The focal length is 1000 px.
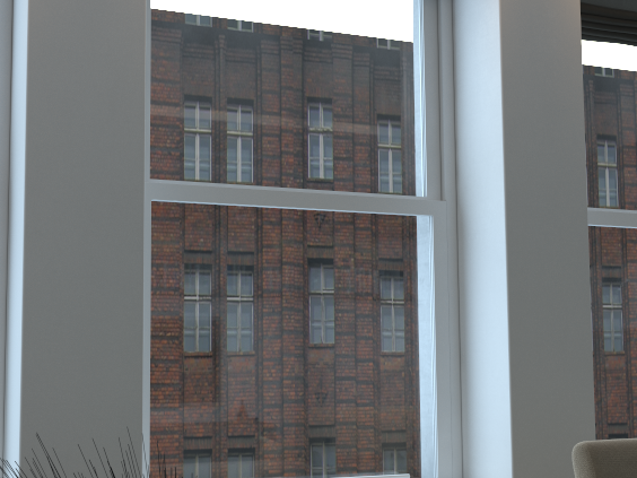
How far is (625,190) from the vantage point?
471cm

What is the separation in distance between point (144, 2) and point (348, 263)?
4.27 feet

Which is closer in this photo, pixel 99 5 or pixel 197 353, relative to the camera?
pixel 99 5

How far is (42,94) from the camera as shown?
320 centimetres

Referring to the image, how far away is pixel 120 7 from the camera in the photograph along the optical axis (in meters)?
3.35

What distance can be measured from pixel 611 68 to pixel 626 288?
102 centimetres

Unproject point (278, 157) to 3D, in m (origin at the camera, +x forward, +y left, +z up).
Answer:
(3.96, 0.16, 0.32)

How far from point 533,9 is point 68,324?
2257 millimetres

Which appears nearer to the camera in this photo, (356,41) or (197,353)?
(197,353)

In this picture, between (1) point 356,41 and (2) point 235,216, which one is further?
(1) point 356,41

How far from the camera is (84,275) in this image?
10.5 ft

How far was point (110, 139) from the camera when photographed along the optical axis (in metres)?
3.28

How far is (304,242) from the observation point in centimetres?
393

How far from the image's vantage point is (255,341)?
3.79 metres

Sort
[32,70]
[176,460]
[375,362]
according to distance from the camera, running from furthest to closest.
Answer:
[375,362] > [176,460] > [32,70]

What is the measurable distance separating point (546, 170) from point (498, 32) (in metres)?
0.58

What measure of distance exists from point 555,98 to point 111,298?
1.99 meters

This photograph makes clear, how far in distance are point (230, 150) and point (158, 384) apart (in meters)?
0.94

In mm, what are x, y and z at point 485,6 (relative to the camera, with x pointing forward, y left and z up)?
(4131, -668, 939)

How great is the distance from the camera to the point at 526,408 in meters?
3.89

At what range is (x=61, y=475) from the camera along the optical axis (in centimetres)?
309

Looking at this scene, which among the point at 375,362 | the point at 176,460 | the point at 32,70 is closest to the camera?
the point at 32,70

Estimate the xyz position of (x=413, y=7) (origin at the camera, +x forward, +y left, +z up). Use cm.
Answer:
(431, -40, 98)
